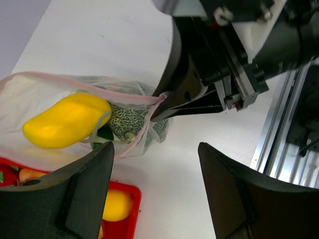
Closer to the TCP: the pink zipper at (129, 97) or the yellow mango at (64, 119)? the pink zipper
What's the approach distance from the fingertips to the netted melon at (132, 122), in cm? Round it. 11 cm
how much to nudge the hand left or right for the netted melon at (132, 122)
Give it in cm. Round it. left 4 cm
